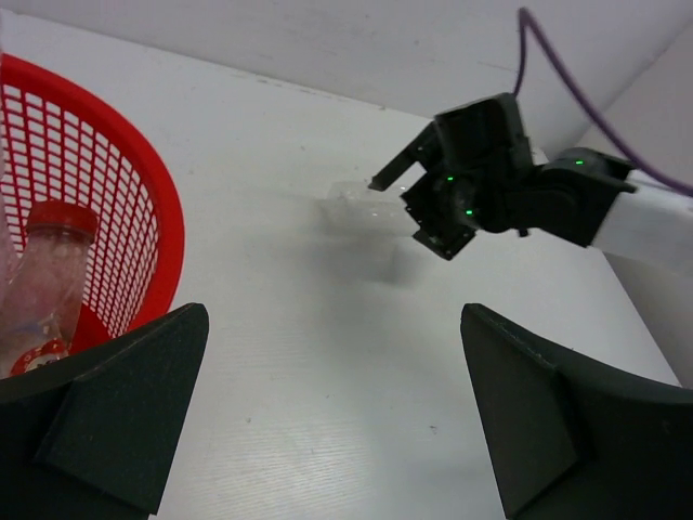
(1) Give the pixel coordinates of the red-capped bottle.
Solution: 54,277
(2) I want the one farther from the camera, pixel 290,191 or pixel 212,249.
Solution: Pixel 290,191.
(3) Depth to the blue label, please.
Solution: I don't see a blue label.
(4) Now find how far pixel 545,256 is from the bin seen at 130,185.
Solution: 66.4 cm.
